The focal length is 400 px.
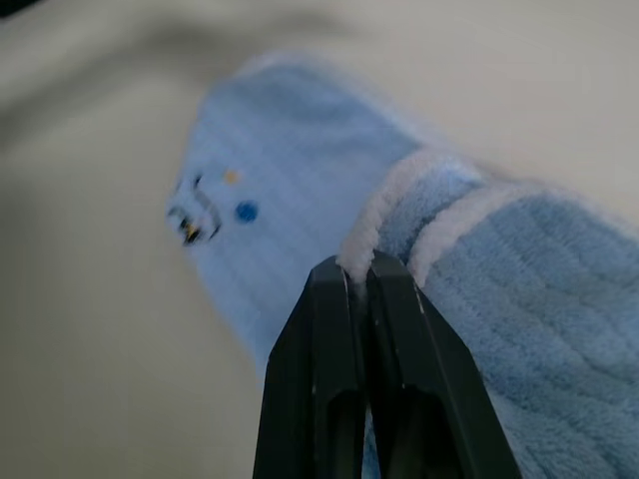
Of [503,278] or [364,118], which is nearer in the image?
[503,278]

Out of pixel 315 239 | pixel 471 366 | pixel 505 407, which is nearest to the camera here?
pixel 471 366

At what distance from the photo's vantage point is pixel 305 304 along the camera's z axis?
0.073m

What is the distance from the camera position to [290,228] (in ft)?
0.463

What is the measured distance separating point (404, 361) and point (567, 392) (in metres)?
0.046

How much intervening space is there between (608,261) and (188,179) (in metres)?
0.155

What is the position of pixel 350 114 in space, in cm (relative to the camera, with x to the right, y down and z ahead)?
(1.6, -5.4, 16.9)

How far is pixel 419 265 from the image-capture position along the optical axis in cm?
9.7

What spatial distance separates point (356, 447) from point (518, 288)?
5.6cm

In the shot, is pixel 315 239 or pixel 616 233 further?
pixel 315 239

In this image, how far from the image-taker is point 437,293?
97mm

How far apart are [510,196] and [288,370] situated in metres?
0.074

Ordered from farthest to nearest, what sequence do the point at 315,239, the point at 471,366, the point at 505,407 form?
the point at 315,239
the point at 505,407
the point at 471,366

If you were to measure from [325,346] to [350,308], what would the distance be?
0.011 metres

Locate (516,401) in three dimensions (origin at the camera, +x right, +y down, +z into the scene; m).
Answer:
(0.046, 0.037, 0.089)

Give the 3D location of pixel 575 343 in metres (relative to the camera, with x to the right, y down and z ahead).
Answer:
(0.056, 0.022, 0.084)

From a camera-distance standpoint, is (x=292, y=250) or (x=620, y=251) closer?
(x=620, y=251)

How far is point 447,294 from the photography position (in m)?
0.097

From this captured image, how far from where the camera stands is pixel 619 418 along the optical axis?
77 mm

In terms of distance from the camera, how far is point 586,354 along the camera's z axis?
0.082m

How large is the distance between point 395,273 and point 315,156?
0.094m

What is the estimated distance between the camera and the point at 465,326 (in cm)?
9.7

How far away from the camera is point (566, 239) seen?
0.096m
